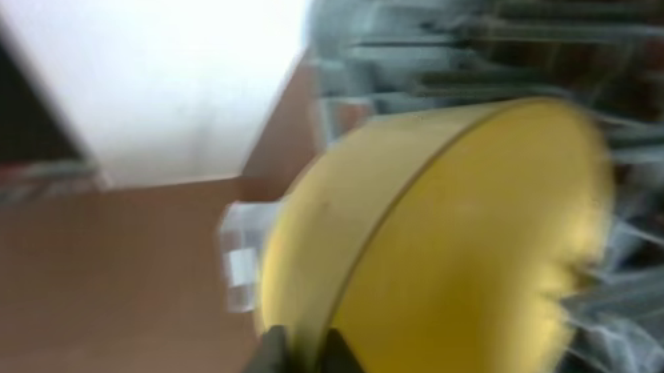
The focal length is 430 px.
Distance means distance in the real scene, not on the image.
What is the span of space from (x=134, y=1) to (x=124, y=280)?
33.50 inches

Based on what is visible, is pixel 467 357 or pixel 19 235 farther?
pixel 19 235

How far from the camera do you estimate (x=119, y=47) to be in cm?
52.5

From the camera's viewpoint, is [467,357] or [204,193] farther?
[204,193]

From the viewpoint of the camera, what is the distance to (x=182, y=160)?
101.8 centimetres

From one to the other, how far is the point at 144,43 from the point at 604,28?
19.57 inches

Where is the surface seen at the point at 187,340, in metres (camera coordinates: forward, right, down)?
(1.112, -0.382, 0.406)

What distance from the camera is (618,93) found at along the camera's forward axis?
0.203 metres

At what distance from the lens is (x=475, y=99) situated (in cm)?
23.0

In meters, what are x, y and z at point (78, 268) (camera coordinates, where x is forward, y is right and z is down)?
(1.060, -0.652, 0.211)

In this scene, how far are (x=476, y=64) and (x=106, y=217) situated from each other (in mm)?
1094

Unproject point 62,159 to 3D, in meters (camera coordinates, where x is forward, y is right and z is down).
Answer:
(1.092, -0.715, -0.072)

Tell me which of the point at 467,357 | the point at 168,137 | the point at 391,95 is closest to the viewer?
the point at 467,357

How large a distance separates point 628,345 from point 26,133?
1.246m

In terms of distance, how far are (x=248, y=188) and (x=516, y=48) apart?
96.2 cm

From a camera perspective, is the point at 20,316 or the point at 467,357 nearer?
the point at 467,357

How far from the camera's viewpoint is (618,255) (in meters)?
0.211

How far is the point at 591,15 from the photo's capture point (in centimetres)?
19.1

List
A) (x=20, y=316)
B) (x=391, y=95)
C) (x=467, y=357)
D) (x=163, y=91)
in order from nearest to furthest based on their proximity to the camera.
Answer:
1. (x=467, y=357)
2. (x=391, y=95)
3. (x=163, y=91)
4. (x=20, y=316)

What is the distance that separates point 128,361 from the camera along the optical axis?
105.3 centimetres

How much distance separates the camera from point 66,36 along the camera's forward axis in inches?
19.15

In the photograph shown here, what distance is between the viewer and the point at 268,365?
72 mm

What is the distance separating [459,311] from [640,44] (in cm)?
14.0
